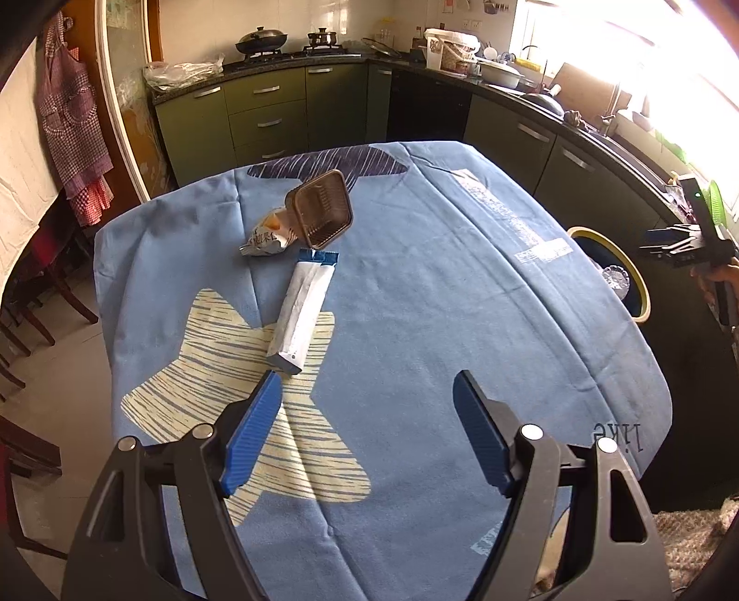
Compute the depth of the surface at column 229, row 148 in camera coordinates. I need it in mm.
1349 mm
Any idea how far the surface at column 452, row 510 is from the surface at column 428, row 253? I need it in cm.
23.8 cm
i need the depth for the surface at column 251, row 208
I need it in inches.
12.6 in
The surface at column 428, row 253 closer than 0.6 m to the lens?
yes
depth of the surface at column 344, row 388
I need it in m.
0.202 m
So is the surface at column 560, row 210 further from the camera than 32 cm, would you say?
yes
